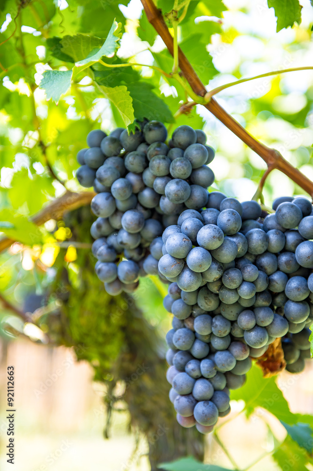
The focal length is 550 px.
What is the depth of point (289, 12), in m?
0.405
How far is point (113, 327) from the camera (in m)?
0.576
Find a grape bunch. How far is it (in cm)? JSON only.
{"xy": [141, 195], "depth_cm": 39.3}
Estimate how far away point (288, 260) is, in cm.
35.9
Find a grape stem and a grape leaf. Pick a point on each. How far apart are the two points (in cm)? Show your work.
Grape stem: pixel (136, 63), depth ≈ 35.4 cm
Grape leaf: pixel (264, 396), depth ≈ 47.5 cm
Difference across the image ≈ 27.0 cm
Depth difference = 47.5 - 35.4 = 12.1 cm
Straight-line distance = √(difference across the image² + depth difference²) = √(27.0² + 12.1²) = 29.6 cm
